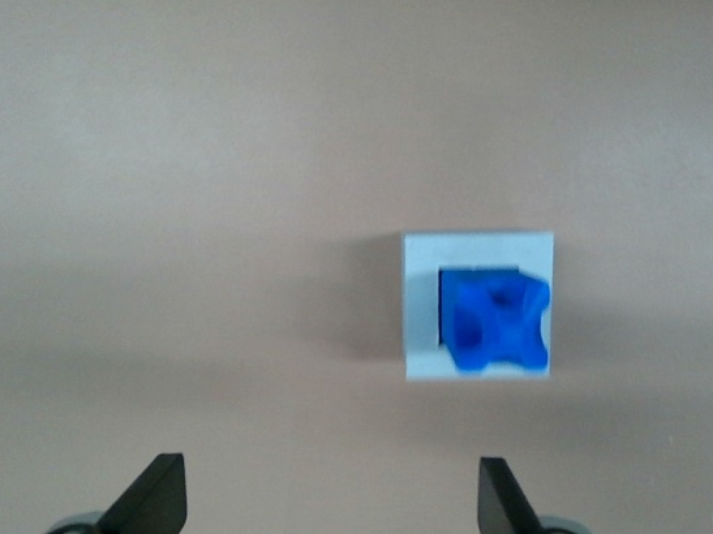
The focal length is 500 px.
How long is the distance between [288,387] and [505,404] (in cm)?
17.4

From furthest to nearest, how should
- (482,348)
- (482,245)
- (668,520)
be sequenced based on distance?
(668,520) > (482,245) > (482,348)

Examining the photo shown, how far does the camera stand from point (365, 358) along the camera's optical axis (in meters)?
0.397

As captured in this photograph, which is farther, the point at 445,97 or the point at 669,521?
the point at 669,521

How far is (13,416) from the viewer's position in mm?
414

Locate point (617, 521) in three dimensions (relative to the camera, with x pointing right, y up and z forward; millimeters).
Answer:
(218, -213, 403)

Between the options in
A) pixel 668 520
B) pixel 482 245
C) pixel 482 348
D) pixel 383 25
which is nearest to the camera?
pixel 482 348

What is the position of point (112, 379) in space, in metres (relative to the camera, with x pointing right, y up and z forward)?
(-0.197, -0.092, 0.408)

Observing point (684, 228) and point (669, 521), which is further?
point (669, 521)

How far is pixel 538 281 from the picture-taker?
0.840 ft

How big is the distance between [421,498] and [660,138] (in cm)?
33.9

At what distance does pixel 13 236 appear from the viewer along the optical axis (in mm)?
398

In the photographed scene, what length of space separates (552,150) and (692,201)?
116 mm

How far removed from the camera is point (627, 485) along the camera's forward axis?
1.310 feet

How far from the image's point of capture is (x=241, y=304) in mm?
397

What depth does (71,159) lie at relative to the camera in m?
0.390

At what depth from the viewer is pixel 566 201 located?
14.88 inches

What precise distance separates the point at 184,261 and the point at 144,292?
4.2cm

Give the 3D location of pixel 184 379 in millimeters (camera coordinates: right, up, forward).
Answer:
(-138, -91, 405)

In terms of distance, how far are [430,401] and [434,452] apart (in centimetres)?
4.4

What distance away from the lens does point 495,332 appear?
0.240 m

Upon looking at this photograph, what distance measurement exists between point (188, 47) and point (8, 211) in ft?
0.622

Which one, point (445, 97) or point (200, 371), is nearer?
point (445, 97)
